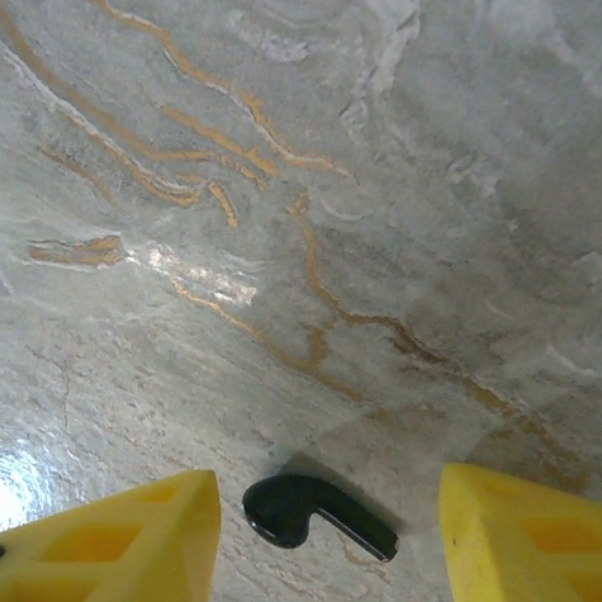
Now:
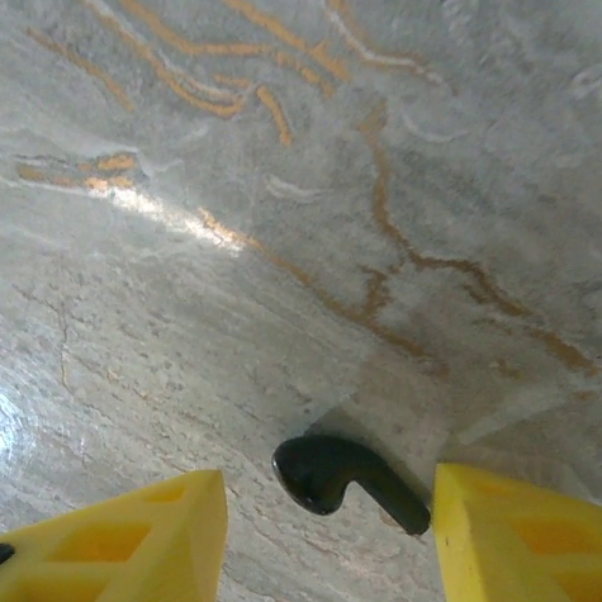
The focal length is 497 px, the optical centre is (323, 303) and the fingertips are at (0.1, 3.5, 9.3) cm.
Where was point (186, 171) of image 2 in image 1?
[158, 249]
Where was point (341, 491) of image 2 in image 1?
[306, 521]
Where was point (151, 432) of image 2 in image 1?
[141, 476]
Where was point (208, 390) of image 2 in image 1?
[187, 436]
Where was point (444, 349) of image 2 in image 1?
[379, 394]
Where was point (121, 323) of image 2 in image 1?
[112, 377]
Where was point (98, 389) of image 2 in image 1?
[95, 436]
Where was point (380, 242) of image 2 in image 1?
[315, 303]
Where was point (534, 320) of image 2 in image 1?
[451, 366]
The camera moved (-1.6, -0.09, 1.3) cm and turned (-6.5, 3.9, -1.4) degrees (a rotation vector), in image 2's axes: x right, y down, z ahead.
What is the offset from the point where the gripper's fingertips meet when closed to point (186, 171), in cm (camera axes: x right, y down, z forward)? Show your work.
Same point in image 1: (158, 249)
Lens distortion: small
With the camera's turn undone = (158, 249) rotated by (6.5, -3.9, 1.4) degrees = (118, 184)
Disparity in x = 118 − 186 = -68 px
Pixels from centre = 118 − 323 = -205 px
Depth = (focal length × move right − pixels from centre × move ahead) / disparity = (497 × (-1.6) − (-205) × 1.3) / (-68) = (-795.2 − (-266.5)) / (-68) = -528.7 / (-68) = 7.8 cm
Right of the camera = (x − centre x) × depth / focal length = (186 − 323) × 7.8 / 497 = -2.2 cm
Down from the camera = (y − centre y) × depth / focal length = (171 − 303) × 7.8 / 497 = -2.1 cm
From the fingertips = (right, down, depth) − fingertips = (-2.2, -2.1, 7.8) − (0.1, 3.5, 9.3) = (-2.3, -5.6, -1.5) cm
Between the fingers? no
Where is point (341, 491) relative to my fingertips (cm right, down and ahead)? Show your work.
Same point in image 1: (306, 521)
Lens distortion: small
With the camera's turn undone = (306, 521) rotated by (6.5, -3.9, 1.4) degrees = (269, 457)
Disparity in x = 269 − 341 = -72 px
Pixels from centre = 269 − 323 = -54 px
Depth = (focal length × move right − pixels from centre × move ahead) / disparity = (497 × (-1.6) − (-54) × 1.3) / (-72) = (-795.2 − (-70.2)) / (-72) = -725 / (-72) = 10.1 cm
Right of the camera = (x − centre x) × depth / focal length = (341 − 323) × 10.1 / 497 = 0.4 cm
Down from the camera = (y − centre y) × depth / focal length = (491 − 303) × 10.1 / 497 = 3.8 cm
From the fingertips = (right, down, depth) − fingertips = (0.4, 3.8, 10.1) − (0.1, 3.5, 9.3) = (0.3, 0.3, 0.8) cm
Between the fingers? maybe
